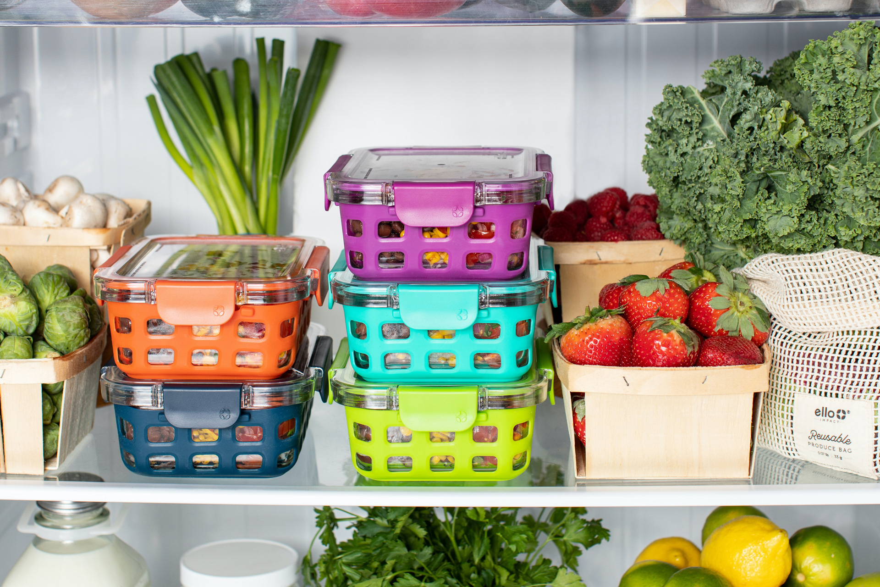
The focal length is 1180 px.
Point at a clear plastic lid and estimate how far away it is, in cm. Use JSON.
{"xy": [212, 268], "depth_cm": 84.1}
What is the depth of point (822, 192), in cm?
83.6
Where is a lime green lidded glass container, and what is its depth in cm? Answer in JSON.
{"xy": [441, 423], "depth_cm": 80.6}
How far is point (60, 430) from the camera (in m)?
0.841
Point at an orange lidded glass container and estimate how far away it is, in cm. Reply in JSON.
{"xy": [210, 304], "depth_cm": 79.6}
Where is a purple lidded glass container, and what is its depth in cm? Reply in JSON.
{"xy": [438, 210], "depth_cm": 78.9}
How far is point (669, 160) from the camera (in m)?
0.893
